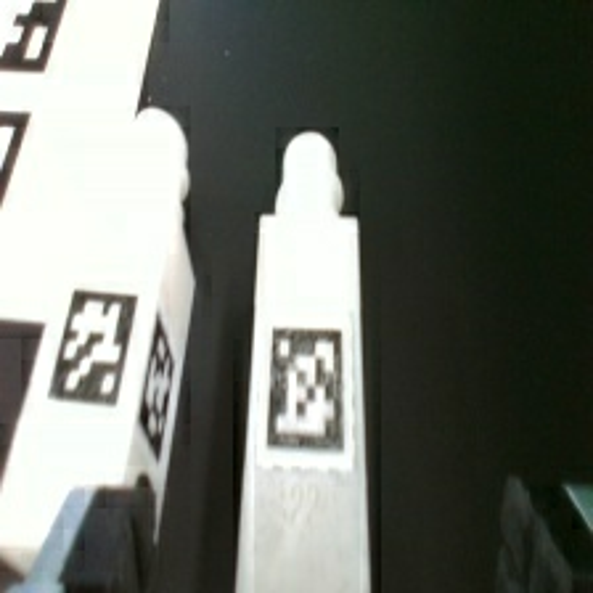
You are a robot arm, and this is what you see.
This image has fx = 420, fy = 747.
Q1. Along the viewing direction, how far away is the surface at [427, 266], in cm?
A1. 15.8 cm

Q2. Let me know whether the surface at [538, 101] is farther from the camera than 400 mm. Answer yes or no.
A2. no

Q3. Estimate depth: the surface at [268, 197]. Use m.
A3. 0.170 m

